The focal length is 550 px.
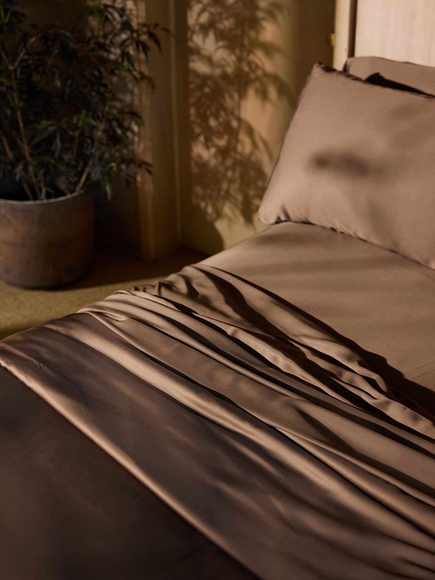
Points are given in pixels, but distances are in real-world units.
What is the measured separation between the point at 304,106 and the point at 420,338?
0.82 m

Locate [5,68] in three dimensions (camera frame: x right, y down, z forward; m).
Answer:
(-0.86, -0.90, 2.24)

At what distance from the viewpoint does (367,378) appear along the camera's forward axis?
108 centimetres

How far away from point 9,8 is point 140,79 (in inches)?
22.6

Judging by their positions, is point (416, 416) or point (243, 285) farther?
point (243, 285)

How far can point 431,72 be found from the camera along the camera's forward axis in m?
1.61

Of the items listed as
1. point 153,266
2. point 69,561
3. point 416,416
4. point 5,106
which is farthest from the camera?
point 153,266

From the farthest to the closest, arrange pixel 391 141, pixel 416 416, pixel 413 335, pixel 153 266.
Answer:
pixel 153 266 → pixel 391 141 → pixel 413 335 → pixel 416 416

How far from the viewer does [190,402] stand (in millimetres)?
1021

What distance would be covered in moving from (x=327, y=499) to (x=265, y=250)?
0.87 metres

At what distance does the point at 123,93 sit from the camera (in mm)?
2598

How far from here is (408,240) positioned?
1434mm

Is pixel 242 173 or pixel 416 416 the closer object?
pixel 416 416

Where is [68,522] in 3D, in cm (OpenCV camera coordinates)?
(-22, 34, 80)

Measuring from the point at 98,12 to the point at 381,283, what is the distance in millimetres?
1499

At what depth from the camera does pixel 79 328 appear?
4.09ft

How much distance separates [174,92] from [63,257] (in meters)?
0.94

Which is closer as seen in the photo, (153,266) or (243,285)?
(243,285)

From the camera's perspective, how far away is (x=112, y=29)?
2260 millimetres

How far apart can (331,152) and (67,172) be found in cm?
136

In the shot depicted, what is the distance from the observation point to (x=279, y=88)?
2.30 metres

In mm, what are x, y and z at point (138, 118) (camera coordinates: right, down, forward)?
(-349, -757, 2438)

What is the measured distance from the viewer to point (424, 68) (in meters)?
1.63
